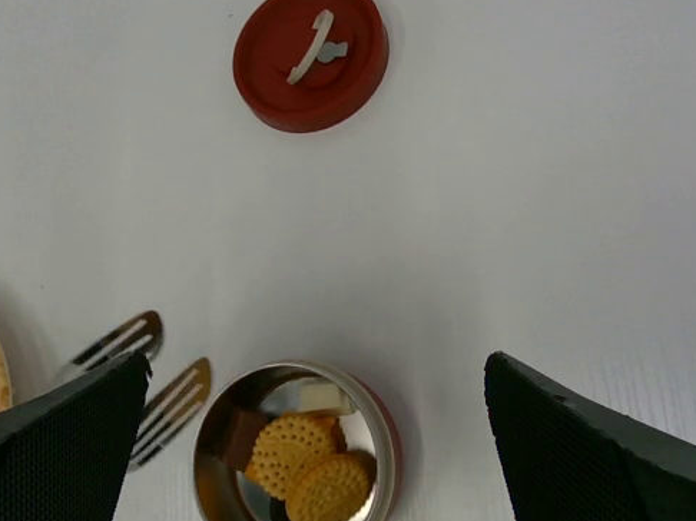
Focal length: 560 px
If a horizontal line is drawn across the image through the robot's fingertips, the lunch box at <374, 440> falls below it.
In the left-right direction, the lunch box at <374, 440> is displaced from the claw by 3 cm right.
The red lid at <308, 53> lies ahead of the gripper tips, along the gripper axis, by 28 cm.
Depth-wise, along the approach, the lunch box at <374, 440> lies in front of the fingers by 5 cm.
